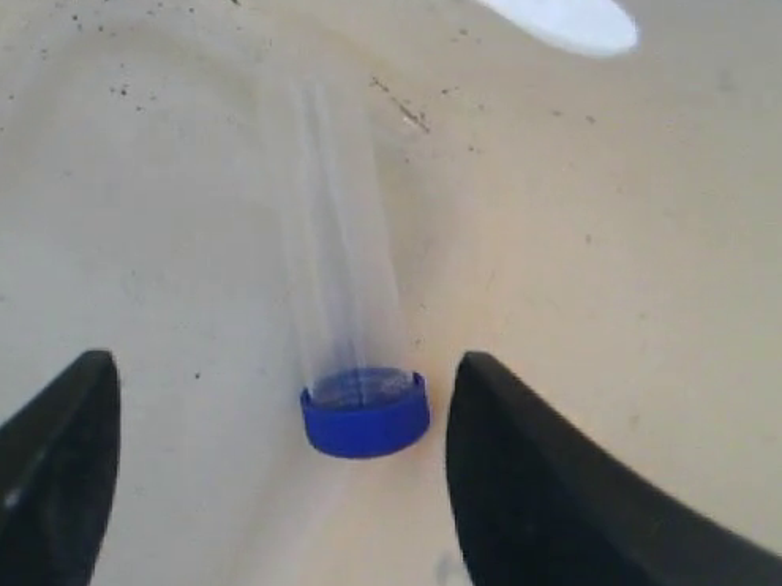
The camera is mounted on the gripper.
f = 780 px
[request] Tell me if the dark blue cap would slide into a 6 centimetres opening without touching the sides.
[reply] Yep.
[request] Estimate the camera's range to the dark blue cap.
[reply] About 20.2 centimetres.
